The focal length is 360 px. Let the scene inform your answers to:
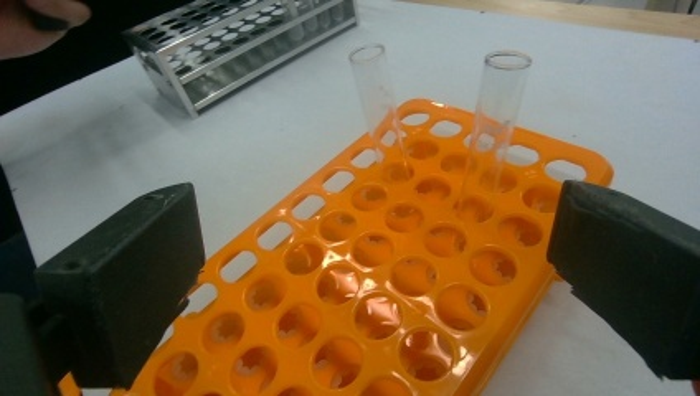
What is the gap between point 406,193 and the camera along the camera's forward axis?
7.00 inches

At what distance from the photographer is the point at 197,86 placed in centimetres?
36.1

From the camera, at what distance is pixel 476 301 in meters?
0.138

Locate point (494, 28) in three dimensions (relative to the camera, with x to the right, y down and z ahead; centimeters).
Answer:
(15.7, -18.4, 38.8)

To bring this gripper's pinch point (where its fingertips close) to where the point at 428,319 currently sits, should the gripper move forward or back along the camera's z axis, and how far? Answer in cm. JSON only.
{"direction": "forward", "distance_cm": 2.1}

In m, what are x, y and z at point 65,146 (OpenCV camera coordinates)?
(-0.303, -0.055, 0.380)

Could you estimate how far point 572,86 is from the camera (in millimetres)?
293

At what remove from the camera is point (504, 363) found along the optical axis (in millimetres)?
165

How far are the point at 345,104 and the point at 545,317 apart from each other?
0.783ft

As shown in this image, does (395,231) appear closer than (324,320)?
No

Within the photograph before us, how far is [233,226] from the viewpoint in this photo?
253mm

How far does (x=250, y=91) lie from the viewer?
38.7 cm

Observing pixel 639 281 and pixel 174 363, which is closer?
pixel 639 281

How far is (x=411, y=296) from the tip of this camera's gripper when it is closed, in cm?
4.8

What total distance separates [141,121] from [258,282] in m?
0.317

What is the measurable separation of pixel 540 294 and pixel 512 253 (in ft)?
0.065

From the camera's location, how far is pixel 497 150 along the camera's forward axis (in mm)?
140

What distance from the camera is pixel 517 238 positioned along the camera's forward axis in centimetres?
15.6

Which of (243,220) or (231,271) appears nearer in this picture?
(231,271)

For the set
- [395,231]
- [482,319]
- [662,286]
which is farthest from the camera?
[395,231]

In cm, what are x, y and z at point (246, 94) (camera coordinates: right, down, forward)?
(-11.0, -11.0, 38.4)

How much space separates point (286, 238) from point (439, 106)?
0.413ft

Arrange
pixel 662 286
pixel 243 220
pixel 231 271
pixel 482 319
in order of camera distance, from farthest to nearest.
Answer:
pixel 243 220 → pixel 231 271 → pixel 482 319 → pixel 662 286

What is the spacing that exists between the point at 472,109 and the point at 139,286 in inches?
11.18

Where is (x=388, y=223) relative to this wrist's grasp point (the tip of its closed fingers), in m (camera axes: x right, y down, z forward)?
(0.010, 0.006, 0.057)

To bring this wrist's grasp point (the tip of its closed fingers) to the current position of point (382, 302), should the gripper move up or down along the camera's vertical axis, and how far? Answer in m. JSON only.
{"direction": "down", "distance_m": 0.036}

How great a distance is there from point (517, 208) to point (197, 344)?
147mm
